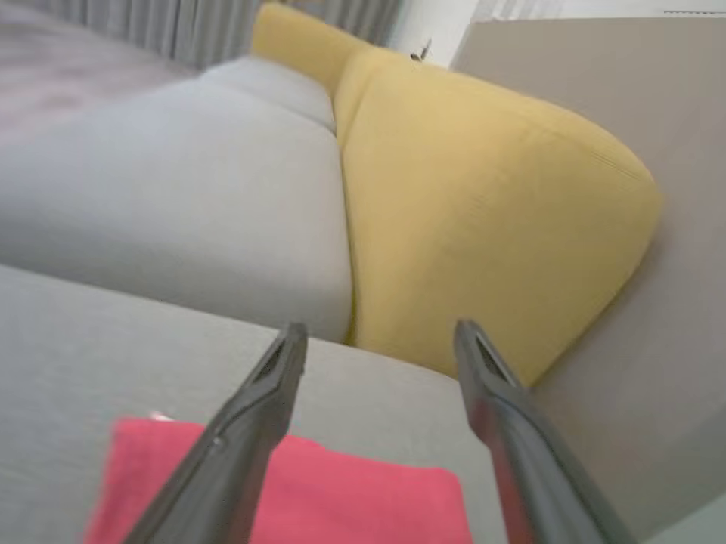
depth of the spot at (668,363)
Use meters.
0.452 meters

What's the difference between how far the spot at (84,105) is and how far the cushion at (4,355) is from the camera? Use meters.
1.389 meters

what depth is the spot at (479,463) at
Use meters.
0.353 meters

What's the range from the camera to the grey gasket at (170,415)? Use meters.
Not in this picture

